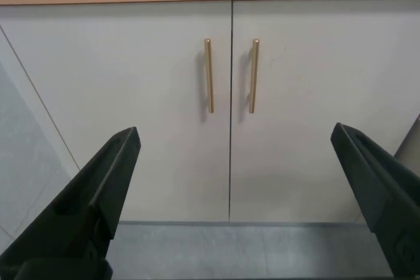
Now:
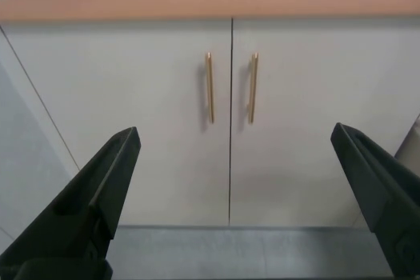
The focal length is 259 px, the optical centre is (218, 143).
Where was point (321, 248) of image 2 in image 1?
[322, 244]
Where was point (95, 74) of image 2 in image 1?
[91, 62]
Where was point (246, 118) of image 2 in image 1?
[247, 109]
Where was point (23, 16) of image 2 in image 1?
[16, 0]
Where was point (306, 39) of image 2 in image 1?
[308, 25]
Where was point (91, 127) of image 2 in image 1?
[88, 119]
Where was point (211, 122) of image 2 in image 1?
[211, 113]
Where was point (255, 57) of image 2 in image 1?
[256, 42]
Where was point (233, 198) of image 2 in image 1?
[233, 193]
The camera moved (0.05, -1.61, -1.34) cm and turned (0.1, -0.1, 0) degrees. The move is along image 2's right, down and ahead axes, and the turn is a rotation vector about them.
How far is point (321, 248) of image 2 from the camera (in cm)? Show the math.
Match in image 1: (322, 244)
Lens distortion: small
With the camera's turn undone = (322, 244) rotated by (-0.1, 0.1, 0) degrees = (323, 245)
Disparity in y = 245 - 248 = -3 px, too small to triangulate
Depth ≈ 87.9 cm
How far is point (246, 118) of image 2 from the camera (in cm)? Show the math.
Match in image 1: (247, 109)
Lens distortion: small
With the camera's turn undone = (247, 109) rotated by (-0.1, 0.1, 0) degrees = (247, 109)
Disparity in y = 109 - 118 = -9 px, too small to triangulate
Depth ≈ 54.0 cm
